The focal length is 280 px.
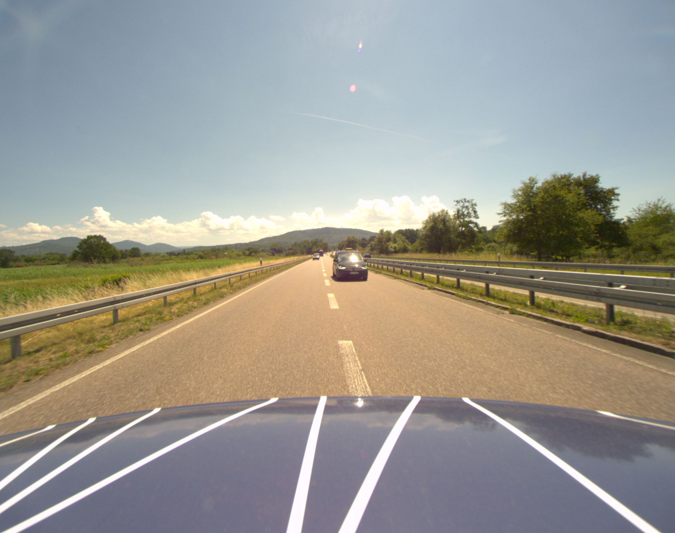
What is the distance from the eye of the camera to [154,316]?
7018mm

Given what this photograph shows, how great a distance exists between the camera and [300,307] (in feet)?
29.1

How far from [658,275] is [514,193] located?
2128cm

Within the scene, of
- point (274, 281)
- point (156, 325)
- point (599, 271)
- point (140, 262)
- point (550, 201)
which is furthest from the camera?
point (140, 262)

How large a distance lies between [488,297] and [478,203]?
73.8 meters

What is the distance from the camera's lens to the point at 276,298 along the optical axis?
1067cm

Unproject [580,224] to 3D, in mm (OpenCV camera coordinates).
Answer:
(24622, -4264, 29544)

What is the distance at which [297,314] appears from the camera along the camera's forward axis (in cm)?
782

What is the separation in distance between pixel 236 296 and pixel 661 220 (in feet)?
226

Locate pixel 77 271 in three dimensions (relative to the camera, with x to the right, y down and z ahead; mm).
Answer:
(-45699, 985, 46052)

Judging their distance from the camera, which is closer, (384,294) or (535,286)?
(535,286)

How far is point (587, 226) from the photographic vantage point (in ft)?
97.6

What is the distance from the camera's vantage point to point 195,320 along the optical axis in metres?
7.20

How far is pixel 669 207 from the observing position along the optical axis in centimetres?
4676

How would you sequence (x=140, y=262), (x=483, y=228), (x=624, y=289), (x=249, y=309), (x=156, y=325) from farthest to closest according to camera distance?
(x=483, y=228), (x=140, y=262), (x=249, y=309), (x=156, y=325), (x=624, y=289)

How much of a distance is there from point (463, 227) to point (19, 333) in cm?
8345

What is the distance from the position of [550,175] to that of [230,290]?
36.0 m

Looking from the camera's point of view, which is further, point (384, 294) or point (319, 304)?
point (384, 294)

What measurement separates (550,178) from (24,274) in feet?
251

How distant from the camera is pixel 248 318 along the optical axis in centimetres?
736

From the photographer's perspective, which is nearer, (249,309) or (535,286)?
(535,286)

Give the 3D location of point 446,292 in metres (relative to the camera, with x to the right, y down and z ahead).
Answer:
(4.15, 0.99, 10.95)

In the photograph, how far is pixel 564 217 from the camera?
29.6 m
